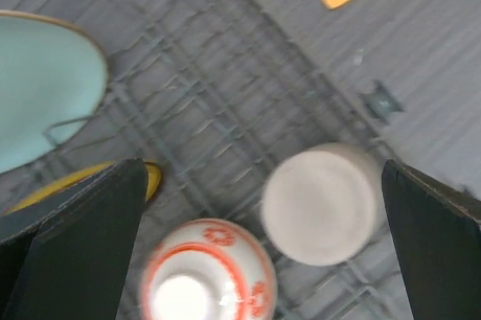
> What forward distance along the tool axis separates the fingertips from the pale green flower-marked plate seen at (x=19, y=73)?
15.5 cm
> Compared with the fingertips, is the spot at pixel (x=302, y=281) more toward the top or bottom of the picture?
bottom
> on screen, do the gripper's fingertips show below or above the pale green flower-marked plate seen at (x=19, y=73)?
below
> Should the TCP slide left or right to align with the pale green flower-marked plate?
left
